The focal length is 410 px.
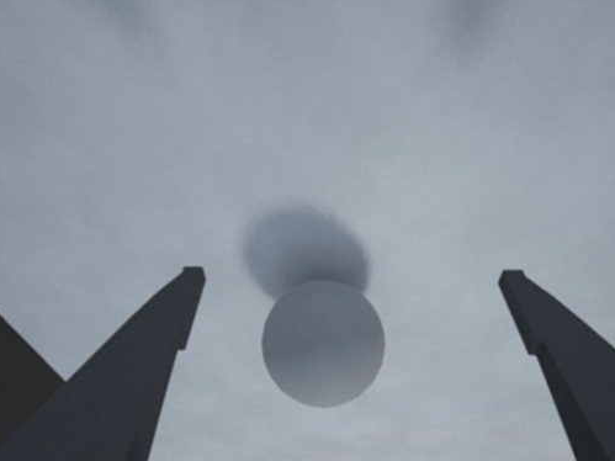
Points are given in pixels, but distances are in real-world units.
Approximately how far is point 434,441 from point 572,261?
224 mm

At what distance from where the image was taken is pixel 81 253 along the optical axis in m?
0.24

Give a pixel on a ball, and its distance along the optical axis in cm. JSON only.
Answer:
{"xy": [323, 344], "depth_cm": 18.9}

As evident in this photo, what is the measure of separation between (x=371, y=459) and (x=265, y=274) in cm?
26.2

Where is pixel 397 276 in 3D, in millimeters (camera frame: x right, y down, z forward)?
(52, 27, 234)

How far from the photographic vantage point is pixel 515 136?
0.18 meters

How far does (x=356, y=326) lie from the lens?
196 mm

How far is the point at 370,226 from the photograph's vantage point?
8.35 inches

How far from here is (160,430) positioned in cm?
37.6

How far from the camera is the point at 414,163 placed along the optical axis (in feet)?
0.62

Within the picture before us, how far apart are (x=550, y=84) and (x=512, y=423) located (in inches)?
11.18

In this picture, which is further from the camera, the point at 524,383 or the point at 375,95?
the point at 524,383

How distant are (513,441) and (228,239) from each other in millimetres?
314

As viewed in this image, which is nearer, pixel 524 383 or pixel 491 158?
pixel 491 158

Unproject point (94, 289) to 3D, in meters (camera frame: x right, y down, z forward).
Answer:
(-0.133, 0.037, 0.256)

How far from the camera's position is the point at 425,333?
26.5 cm

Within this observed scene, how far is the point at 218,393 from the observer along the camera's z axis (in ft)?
1.08
